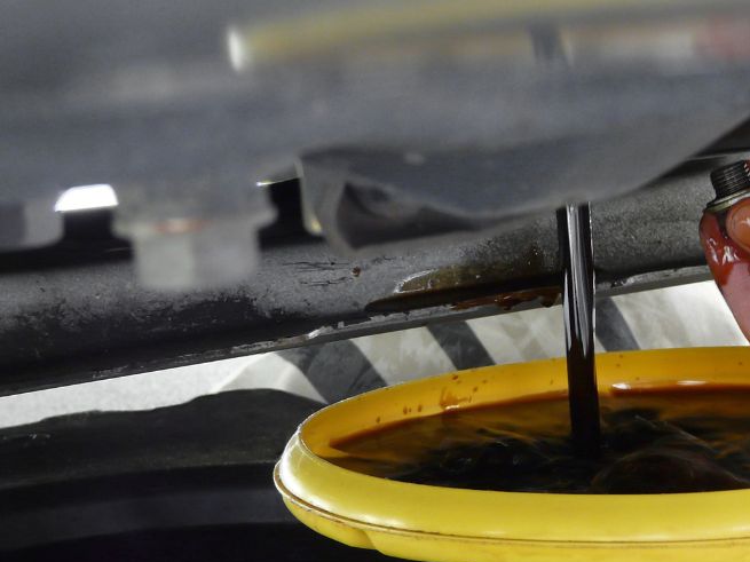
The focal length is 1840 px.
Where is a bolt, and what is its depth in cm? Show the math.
Pixel: (192, 235)
Endpoints: (118, 234), (274, 218)
Size in the image = √((274 − 118)² + (234 − 218)²) = 157 px
Physical size ≈ 3.2 cm
Distance from the camera = focal length × physical size / size in the image = 1840 × 3.2 / 157 = 37.5 cm
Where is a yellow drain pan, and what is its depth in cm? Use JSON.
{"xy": [655, 525], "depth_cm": 53.5}
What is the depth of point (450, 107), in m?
0.381
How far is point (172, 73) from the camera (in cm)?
36.6
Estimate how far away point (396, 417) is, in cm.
71.5
